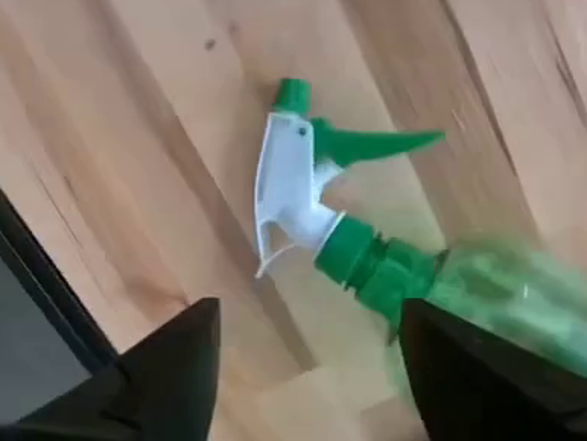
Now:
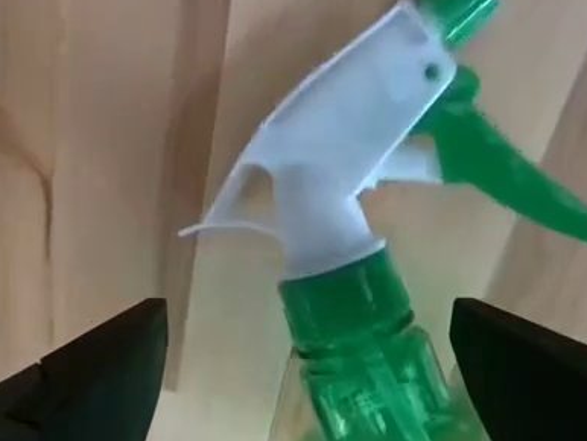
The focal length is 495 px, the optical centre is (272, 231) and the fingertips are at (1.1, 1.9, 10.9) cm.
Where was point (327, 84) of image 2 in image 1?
[267, 167]
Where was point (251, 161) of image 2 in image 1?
[262, 222]
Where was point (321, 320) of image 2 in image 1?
[339, 264]
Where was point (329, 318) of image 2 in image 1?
[342, 260]
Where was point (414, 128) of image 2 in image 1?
[314, 157]
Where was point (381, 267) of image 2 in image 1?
[349, 222]
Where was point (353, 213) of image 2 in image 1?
[320, 209]
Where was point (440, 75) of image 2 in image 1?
[306, 131]
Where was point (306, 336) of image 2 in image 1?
[341, 277]
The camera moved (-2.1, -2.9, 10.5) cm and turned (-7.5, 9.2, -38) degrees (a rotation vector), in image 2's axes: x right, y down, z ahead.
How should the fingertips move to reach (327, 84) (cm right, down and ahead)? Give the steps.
In image 1: (267, 167)
Lens distortion: small
Corrected for the turn = (267, 167) rotated by (7.5, -9.2, 38) degrees = (255, 89)
Shift in x = 255 - 327 = -72 px
Pixels from centre = 255 - 272 = -17 px
Depth = (focal length * move right - pixels from centre * move ahead) / shift = (495 * (-2.1) - (-17) * 10.5) / (-72) = (-1039.5 - (-178.5)) / (-72) = -861 / (-72) = 12.0 cm
Right of the camera = (x - centre x) * depth / focal length = (327 - 272) * 12.0 / 495 = 1.3 cm
Down from the camera = (y - centre y) * depth / focal length = (84 - 231) * 12.0 / 495 = -3.6 cm
From the fingertips = (right, down, depth) - fingertips = (1.3, -3.6, 12.0) - (1.1, 1.9, 10.9) = (0.2, -5.5, 1.1) cm
Is that point where the fingertips would close? no
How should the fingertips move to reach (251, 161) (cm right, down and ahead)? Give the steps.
In image 1: (262, 222)
Lens distortion: small
Corrected for the turn = (262, 222) rotated by (7.5, -9.2, 38) degrees = (216, 130)
Shift in x = 216 - 251 = -35 px
Pixels from centre = 216 - 272 = -56 px
Depth = (focal length * move right - pixels from centre * move ahead) / shift = (495 * (-2.1) - (-56) * 10.5) / (-35) = (-1039.5 - (-588)) / (-35) = -451.5 / (-35) = 12.9 cm
Right of the camera = (x - centre x) * depth / focal length = (251 - 272) * 12.9 / 495 = -0.5 cm
Down from the camera = (y - centre y) * depth / focal length = (161 - 231) * 12.9 / 495 = -1.8 cm
From the fingertips = (right, down, depth) - fingertips = (-0.5, -1.8, 12.9) - (1.1, 1.9, 10.9) = (-1.6, -3.7, 2.0) cm
Is that point where the fingertips would close? no
